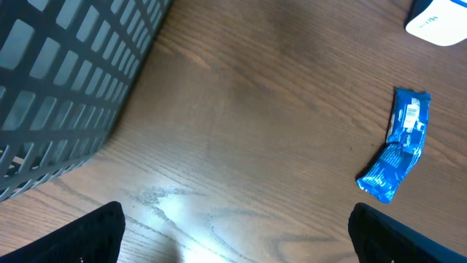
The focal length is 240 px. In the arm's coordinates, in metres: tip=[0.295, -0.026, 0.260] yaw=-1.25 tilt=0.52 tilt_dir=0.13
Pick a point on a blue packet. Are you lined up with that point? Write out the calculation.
Blue packet: at (399, 156)
Going straight down, the gripper lands at: (215, 162)
Offset right in the picture ≈ 0.286 m
Offset up in the picture ≈ 0.011 m
Picture right, in the arm's axes = (cos(yaw), sin(yaw)) = (cos(-1.25), sin(-1.25)) = (0.315, -0.949)
Picture up, in the arm's axes = (-sin(yaw), cos(yaw)) = (0.949, 0.315)
Move = offset right · picture right + offset up · picture up = 0.286 · (0.315, -0.949) + 0.011 · (0.949, 0.315) = (0.101, -0.268) m
Goal = tip + move = (0.295, -0.026) + (0.101, -0.268) = (0.396, -0.294) m
Length of the move = √(0.101² + (-0.268)²) = 0.286 m
Lined up (within 0.02 m)? 0.286 ≥ 0.02, so no
